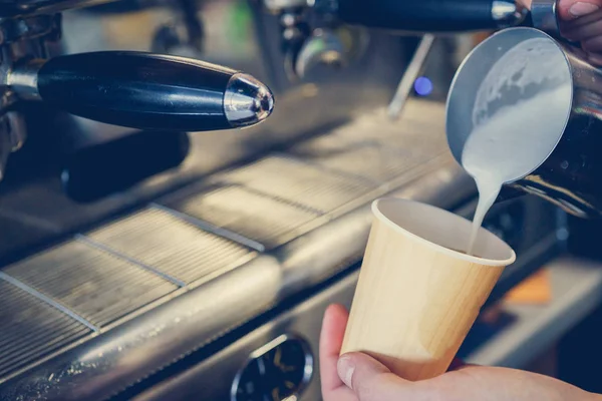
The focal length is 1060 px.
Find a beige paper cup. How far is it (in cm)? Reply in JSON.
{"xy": [419, 287], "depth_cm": 54.4}
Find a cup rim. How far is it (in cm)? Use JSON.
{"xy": [440, 247], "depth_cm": 53.0}
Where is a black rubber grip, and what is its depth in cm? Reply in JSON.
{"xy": [137, 89], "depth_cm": 54.1}
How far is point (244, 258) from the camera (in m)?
0.659
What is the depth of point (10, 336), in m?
0.587
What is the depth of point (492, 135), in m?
0.655
